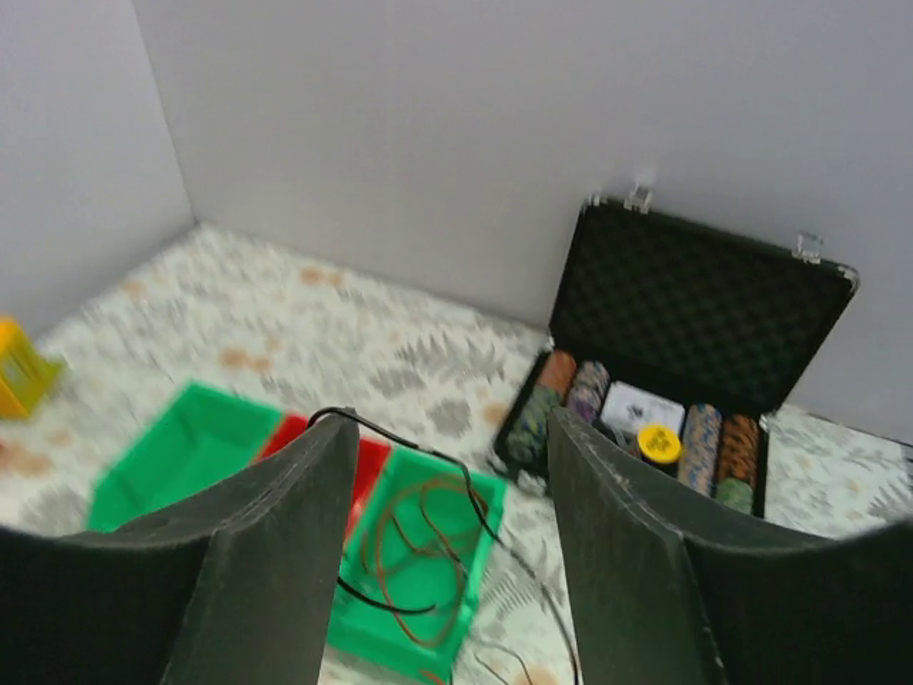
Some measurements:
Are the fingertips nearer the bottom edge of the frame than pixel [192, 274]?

yes

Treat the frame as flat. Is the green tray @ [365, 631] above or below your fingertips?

below

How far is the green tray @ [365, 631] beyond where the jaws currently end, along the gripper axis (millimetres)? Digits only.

38

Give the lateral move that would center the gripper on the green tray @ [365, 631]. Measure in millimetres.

76 to the left

